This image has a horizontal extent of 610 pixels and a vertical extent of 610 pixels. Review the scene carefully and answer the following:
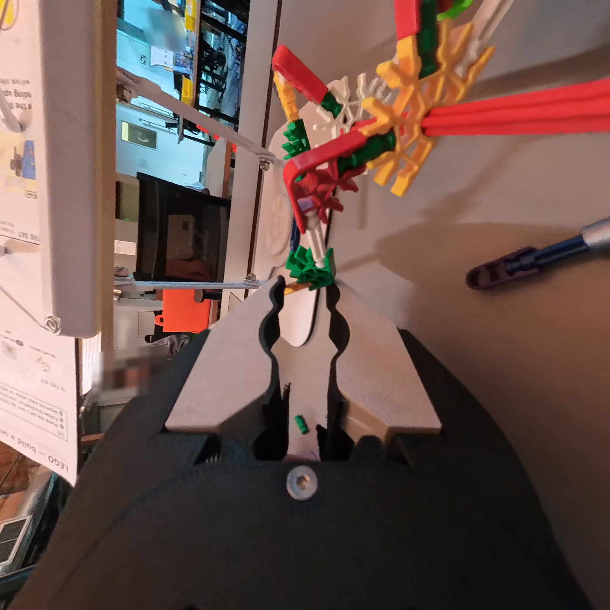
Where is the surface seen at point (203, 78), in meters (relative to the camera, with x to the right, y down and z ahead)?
(-1.728, -3.842, 4.344)

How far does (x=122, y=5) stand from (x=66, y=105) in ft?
21.819

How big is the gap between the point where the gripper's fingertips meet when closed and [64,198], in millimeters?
152

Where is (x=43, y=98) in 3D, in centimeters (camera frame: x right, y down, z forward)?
(-13.8, -10.9, 13.5)

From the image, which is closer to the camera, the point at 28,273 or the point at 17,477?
the point at 28,273

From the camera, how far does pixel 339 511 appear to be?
4.5 centimetres

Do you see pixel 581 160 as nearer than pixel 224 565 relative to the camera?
No

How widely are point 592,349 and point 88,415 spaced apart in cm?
468.2

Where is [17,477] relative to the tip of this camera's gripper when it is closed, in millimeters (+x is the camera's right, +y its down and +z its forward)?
(-4978, 3001, 4282)

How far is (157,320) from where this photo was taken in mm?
1720

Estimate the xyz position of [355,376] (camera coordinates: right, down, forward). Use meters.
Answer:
(0.015, 0.021, 0.076)

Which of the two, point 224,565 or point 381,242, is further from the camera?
point 381,242

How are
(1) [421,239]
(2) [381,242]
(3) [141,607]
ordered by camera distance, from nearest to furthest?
(3) [141,607] → (1) [421,239] → (2) [381,242]

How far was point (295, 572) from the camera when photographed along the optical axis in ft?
0.128

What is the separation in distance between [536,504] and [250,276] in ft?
0.940

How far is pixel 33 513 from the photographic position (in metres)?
4.050

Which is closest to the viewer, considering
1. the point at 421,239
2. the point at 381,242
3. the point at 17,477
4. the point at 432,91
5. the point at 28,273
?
the point at 432,91

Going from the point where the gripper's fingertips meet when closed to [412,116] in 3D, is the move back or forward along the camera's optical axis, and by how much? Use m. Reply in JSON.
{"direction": "back", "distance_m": 0.072}

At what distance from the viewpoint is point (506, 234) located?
101 mm

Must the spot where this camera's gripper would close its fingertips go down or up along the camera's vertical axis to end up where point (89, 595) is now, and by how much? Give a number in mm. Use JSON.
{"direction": "down", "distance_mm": 58}

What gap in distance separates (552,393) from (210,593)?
0.111 m

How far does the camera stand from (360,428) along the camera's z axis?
0.068 metres

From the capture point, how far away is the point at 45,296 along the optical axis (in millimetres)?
162

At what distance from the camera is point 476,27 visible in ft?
0.240

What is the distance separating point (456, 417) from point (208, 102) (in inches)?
245.62

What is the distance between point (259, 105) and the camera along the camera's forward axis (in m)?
0.380

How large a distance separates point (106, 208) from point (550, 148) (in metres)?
0.235
